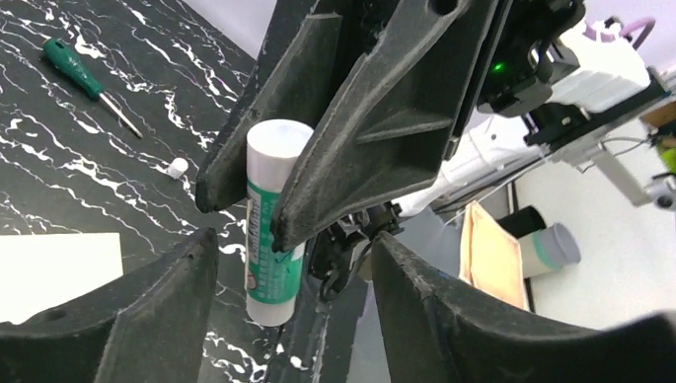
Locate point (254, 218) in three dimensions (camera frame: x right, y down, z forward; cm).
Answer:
(-2.4, 0.8, 12.1)

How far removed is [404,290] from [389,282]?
0.65 inches

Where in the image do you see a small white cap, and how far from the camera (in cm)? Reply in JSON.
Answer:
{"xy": [176, 168], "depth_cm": 54.2}

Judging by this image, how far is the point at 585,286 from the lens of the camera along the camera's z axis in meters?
2.58

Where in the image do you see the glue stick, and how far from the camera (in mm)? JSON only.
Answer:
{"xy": [271, 275], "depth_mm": 131}

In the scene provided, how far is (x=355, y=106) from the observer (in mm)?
112

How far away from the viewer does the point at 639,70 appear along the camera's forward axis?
1.332ft

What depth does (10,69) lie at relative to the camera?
1.525ft

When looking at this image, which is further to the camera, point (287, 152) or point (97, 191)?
point (97, 191)

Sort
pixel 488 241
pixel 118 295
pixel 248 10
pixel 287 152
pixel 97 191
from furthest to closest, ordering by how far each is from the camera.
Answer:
pixel 488 241, pixel 248 10, pixel 97 191, pixel 287 152, pixel 118 295

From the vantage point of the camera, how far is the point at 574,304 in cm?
255.9

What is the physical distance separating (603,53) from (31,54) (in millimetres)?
612

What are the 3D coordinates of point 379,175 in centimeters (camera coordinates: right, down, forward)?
(1.3, -0.5, 14.2)

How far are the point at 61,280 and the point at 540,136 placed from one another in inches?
20.95

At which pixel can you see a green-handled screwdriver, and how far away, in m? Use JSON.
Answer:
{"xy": [85, 80], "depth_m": 0.507}

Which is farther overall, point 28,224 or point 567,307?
point 567,307

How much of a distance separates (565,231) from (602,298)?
0.41 meters

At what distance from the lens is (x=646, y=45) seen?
0.70 meters

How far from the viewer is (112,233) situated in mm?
461

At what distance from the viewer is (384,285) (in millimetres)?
125
